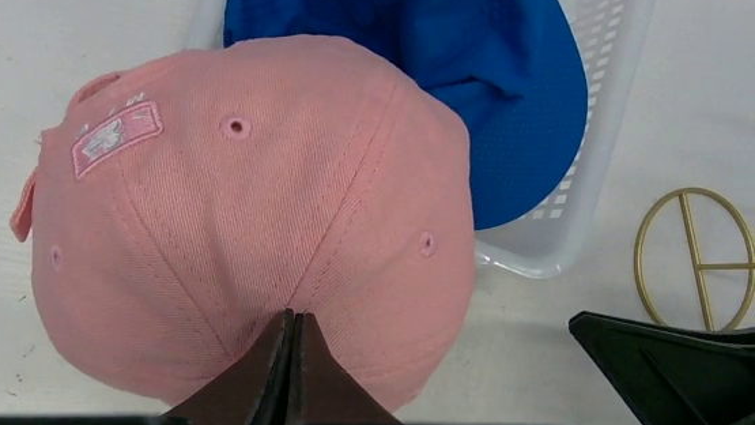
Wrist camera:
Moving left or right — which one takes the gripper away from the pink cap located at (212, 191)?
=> Right
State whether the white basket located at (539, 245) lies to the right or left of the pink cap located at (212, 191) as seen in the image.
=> Right
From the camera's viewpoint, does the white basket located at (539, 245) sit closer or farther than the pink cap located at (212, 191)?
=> Farther
